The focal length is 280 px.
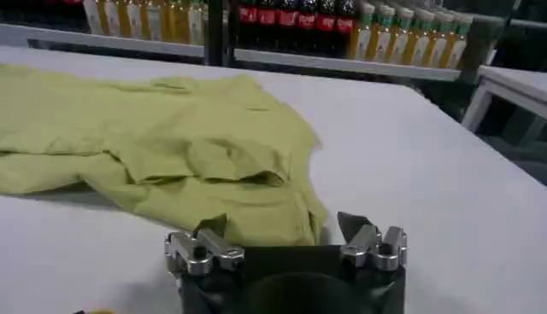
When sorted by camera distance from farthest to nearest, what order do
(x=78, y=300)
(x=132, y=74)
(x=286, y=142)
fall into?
1. (x=132, y=74)
2. (x=286, y=142)
3. (x=78, y=300)

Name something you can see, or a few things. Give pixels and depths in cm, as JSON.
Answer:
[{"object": "shirt", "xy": [163, 140], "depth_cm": 31.2}]

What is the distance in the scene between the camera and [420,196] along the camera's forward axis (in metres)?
0.29

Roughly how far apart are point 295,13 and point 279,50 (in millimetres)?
140

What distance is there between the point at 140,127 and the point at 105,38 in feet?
2.98

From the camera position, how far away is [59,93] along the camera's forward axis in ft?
1.33

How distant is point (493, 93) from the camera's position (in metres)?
0.92

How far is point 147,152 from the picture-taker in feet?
0.97

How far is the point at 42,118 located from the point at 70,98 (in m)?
0.06

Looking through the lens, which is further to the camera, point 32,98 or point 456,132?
point 456,132

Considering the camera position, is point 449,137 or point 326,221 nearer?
point 326,221

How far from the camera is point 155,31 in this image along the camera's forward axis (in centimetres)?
103.1

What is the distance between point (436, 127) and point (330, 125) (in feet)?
0.61

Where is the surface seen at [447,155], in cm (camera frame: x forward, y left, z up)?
(37.5, -22.8, 0.9)

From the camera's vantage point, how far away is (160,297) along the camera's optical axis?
0.560 ft

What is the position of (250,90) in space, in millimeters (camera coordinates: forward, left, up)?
(488, 45, 123)

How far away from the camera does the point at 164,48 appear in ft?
3.39

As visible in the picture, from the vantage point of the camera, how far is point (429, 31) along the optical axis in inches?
41.27
